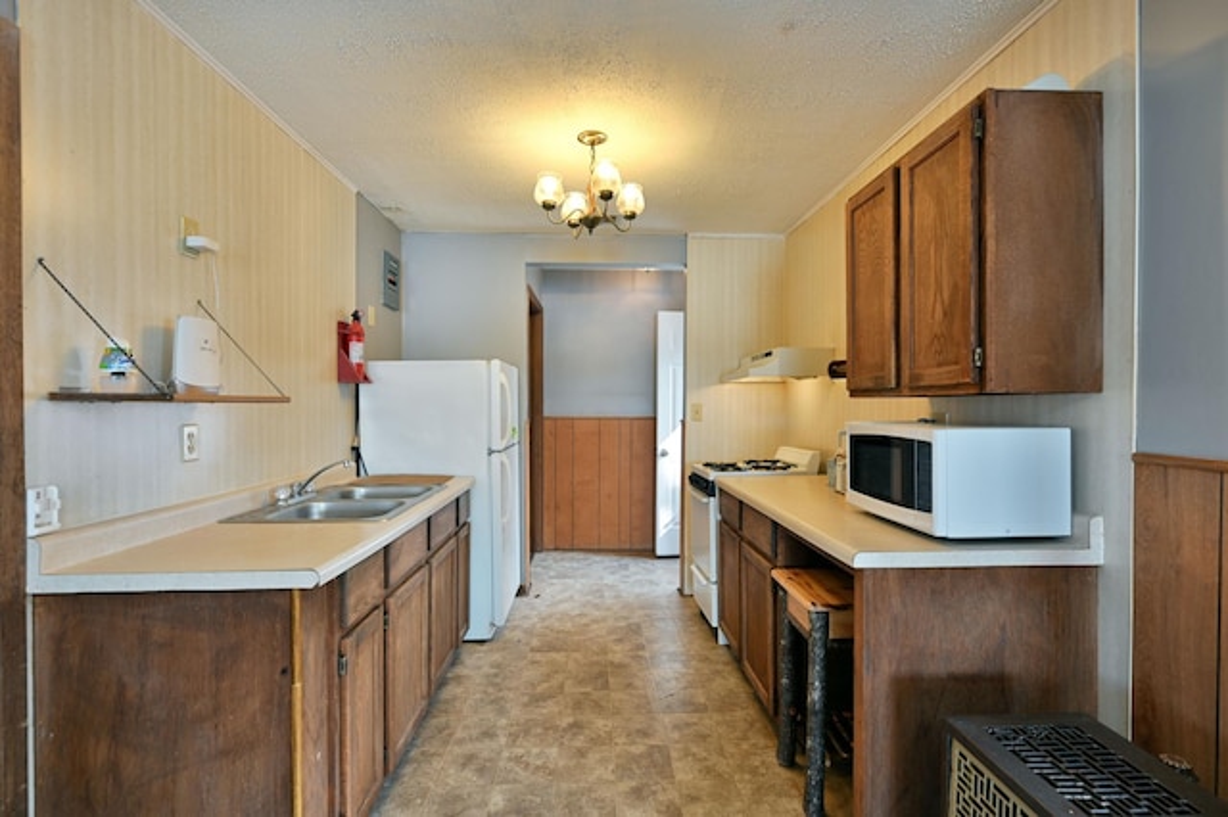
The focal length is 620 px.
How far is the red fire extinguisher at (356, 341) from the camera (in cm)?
308.0
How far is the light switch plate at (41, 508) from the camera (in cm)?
140.8
